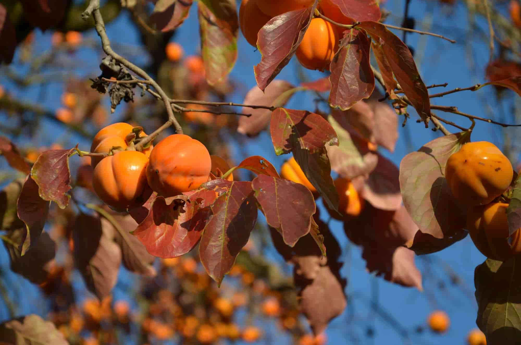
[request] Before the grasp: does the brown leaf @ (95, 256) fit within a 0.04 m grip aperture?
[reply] No.
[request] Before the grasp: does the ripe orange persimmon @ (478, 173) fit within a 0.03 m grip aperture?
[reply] No.
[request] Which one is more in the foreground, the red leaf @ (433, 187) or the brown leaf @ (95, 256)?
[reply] The red leaf is in front.
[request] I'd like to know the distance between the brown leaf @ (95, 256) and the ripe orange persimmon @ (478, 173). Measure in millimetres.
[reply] That's roughly 484 mm.
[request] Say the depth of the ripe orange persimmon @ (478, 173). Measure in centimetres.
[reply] Roughly 65.7 cm.
